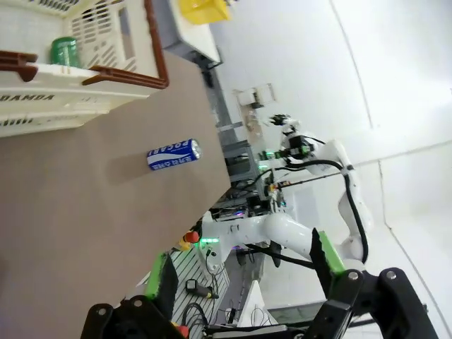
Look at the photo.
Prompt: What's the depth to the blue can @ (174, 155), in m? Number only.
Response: 0.589

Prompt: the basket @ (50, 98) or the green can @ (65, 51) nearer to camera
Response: basket

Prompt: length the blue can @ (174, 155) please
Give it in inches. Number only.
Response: 5.5

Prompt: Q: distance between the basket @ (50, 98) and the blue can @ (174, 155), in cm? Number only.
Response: 37.5

